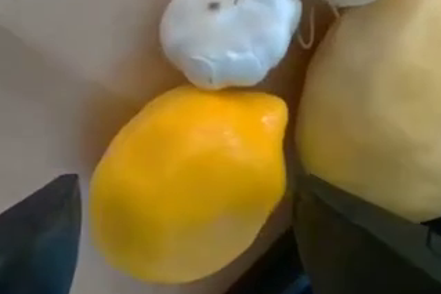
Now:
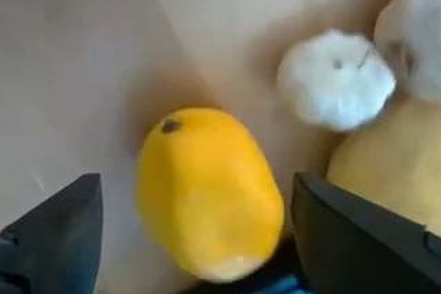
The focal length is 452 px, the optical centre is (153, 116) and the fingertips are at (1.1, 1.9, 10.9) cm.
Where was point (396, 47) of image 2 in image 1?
out of view
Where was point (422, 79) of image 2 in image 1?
out of view
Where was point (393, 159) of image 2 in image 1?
[344, 90]
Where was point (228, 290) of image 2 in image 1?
out of view
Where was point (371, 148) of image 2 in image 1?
[313, 87]
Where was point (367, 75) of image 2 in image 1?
[252, 6]
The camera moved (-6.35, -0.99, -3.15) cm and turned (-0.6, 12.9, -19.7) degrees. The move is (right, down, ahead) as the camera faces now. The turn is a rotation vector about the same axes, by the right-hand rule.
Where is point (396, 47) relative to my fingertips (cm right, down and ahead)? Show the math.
Match in image 1: out of view, so can't triangulate
Estimated depth ~ 15.0 cm
Right of the camera = (x - centre x) * depth / focal length = (396 - 153) * 15.0 / 452 = 8.1 cm
Down from the camera = (y - centre y) * depth / focal length = (47 - 116) * 15.0 / 452 = -2.3 cm
Offset = (right, down, depth) - fingertips = (8.1, -2.3, 15.0) - (1.1, 1.9, 10.9) = (7.0, -4.2, 4.1) cm
Is that point where the fingertips would close? no
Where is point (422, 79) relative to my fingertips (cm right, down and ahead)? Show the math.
Match in image 1: out of view, so can't triangulate
Estimated depth ~ 14.9 cm
Right of the camera = (x - centre x) * depth / focal length = (422 - 153) * 14.9 / 452 = 8.9 cm
Down from the camera = (y - centre y) * depth / focal length = (79 - 116) * 14.9 / 452 = -1.2 cm
Offset = (right, down, depth) - fingertips = (8.9, -1.2, 14.9) - (1.1, 1.9, 10.9) = (7.8, -3.1, 4.0) cm
Is that point where the fingertips would close? no
